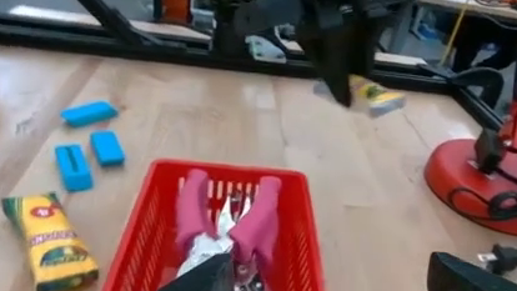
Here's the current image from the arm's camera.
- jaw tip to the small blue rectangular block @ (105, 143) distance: 33.6 cm
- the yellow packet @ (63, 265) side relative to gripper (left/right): left
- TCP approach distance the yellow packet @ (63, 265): 12.3 cm
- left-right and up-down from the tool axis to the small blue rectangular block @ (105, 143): left 18.6 cm, down 2.8 cm
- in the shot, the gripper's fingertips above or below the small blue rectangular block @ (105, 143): below
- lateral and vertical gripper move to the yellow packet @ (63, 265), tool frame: left 15.3 cm, down 7.1 cm
